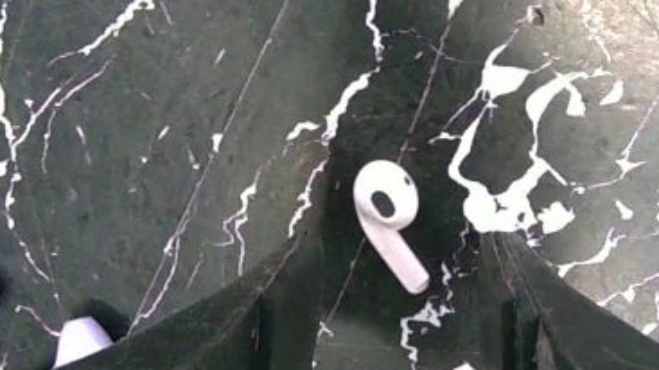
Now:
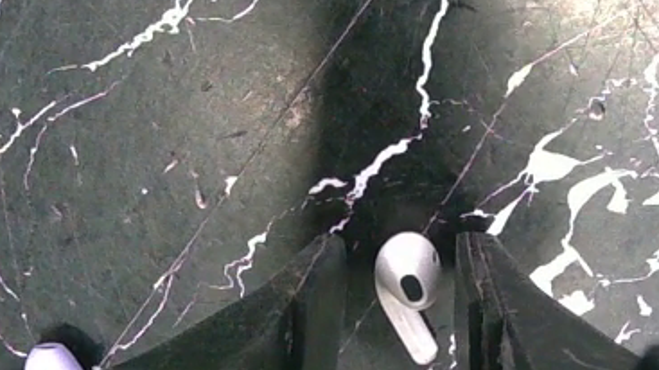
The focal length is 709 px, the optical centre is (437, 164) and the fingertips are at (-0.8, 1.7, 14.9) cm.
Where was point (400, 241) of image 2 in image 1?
[372, 167]
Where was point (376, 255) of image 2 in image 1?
[353, 186]
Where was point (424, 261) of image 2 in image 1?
[396, 182]
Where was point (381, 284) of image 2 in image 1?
[363, 216]
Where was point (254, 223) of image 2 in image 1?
[243, 176]
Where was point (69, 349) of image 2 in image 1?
[98, 322]
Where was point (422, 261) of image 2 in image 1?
[393, 182]
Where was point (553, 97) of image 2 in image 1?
[493, 12]
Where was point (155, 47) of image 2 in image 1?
[136, 24]
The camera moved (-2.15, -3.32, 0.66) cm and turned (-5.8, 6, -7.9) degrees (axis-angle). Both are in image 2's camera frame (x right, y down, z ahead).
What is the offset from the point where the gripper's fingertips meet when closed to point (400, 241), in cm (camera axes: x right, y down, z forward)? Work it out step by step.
Same point in image 1: (372, 167)
Lens distortion: small
Without the rotation = (372, 167) rotated by (5.8, -6, 7.9) degrees = (301, 80)
Disparity in y = 80 - 241 = -161 px
Pixels from centre = 80 - 164 = -84 px
Depth = (focal length * move down - pixels from centre * move ahead) / disparity = (709 * (-3.32) - (-84) * 0.66) / (-161) = (-2353.88 - (-55.44)) / (-161) = -2298.44 / (-161) = 14.3 cm
Right of the camera = (x - centre x) * depth / focal length = (400 - 437) * 14.3 / 709 = -0.7 cm
Down from the camera = (y - centre y) * depth / focal length = (241 - 164) * 14.3 / 709 = 1.6 cm
From the fingertips = (right, down, depth) - fingertips = (-0.7, 1.6, 14.3) - (-0.8, 1.7, 14.9) = (0.1, -0.1, -0.6) cm
Between the fingers? yes
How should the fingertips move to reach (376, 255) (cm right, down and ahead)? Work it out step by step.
Same point in image 1: (353, 186)
Lens distortion: small
Without the rotation = (353, 186) rotated by (5.8, -6, 7.9) degrees = (279, 97)
Disparity in y = 97 - 255 = -158 px
Pixels from centre = 97 - 164 = -67 px
Depth = (focal length * move down - pixels from centre * move ahead) / disparity = (709 * (-3.32) - (-67) * 0.66) / (-158) = (-2353.88 - (-44.22)) / (-158) = -2309.66 / (-158) = 14.6 cm
Right of the camera = (x - centre x) * depth / focal length = (376 - 437) * 14.6 / 709 = -1.3 cm
Down from the camera = (y - centre y) * depth / focal length = (255 - 164) * 14.6 / 709 = 1.9 cm
From the fingertips = (right, down, depth) - fingertips = (-1.3, 1.9, 14.6) - (-0.8, 1.7, 14.9) = (-0.5, 0.2, -0.3) cm
Between the fingers? yes
